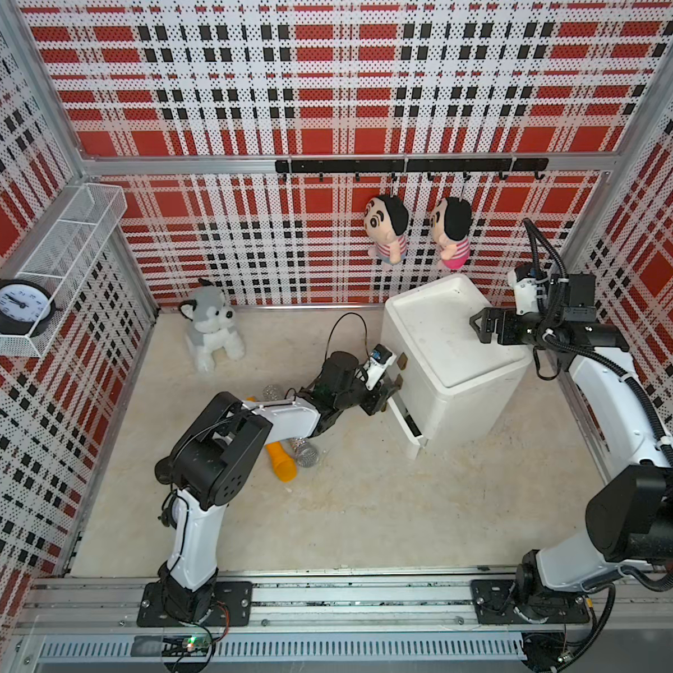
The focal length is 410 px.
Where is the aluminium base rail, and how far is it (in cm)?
(299, 618), 74.0 cm
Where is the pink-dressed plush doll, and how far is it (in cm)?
(450, 220), 93.7 cm
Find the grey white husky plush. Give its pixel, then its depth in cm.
(208, 335), 102.7 cm
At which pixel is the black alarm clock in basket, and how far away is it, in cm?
(18, 306), 64.9 cm
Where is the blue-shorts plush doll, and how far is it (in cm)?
(387, 217), 93.0 cm
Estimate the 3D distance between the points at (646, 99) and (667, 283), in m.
0.37
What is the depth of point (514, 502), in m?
0.87
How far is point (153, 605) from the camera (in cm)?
74.3
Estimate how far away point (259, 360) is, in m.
1.12
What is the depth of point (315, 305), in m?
1.27
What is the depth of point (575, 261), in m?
1.10
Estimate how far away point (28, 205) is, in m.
0.78
